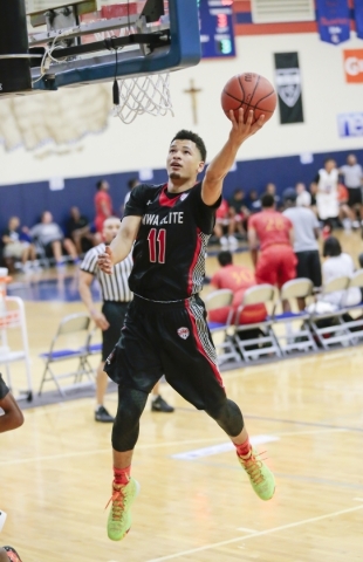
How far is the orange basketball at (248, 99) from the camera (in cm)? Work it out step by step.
Opposite edges: (221, 97), (276, 97)
Real size ≈ 26.8 cm
Apparent size = 276 - 221 = 55 px
Focal length ≈ 1070 px
Distance = focal length · real size / apparent size = 1070 · 26.8 / 55 = 521.4 cm
